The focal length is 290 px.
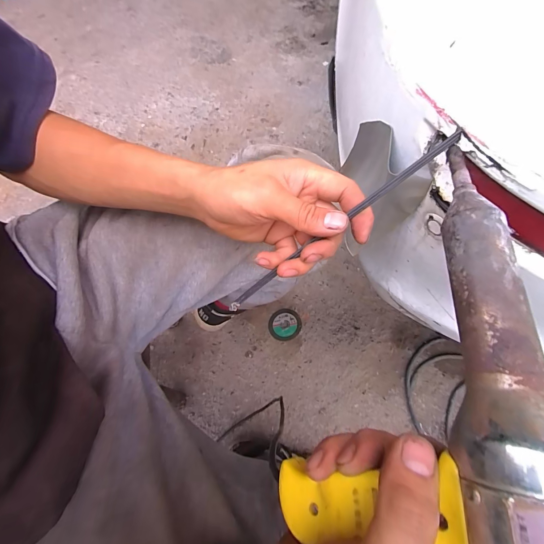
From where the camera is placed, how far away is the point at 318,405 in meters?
0.669

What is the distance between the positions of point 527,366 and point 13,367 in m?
0.340

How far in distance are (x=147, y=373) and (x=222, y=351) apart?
35.0 cm

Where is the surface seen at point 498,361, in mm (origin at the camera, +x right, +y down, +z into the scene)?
(102, 40, 132)

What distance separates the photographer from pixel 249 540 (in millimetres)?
218

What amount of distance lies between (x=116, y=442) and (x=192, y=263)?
19.0cm

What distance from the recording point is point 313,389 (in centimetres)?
68.3

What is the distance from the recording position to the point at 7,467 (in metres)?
0.223

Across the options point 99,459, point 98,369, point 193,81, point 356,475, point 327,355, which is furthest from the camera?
point 193,81

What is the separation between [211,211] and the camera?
232 mm

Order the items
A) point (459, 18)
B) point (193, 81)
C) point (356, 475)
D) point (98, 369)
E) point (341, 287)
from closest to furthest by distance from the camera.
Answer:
point (356, 475), point (459, 18), point (98, 369), point (341, 287), point (193, 81)

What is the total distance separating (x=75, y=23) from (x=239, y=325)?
2028 mm

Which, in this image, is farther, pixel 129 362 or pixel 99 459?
pixel 129 362

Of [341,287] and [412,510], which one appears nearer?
[412,510]

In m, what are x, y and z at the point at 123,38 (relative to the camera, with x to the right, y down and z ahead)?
(-0.776, -1.224, 1.535)

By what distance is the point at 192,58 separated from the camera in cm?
139.8

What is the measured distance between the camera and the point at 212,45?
1464mm

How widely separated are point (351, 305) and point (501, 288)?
644 mm

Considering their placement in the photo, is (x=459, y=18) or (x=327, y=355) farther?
(x=327, y=355)

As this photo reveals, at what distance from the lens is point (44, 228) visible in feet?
1.063

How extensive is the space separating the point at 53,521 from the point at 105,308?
18.5 cm

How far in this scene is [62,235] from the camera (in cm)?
31.5

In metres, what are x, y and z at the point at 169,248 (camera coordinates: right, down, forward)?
(-0.116, -0.027, 0.333)
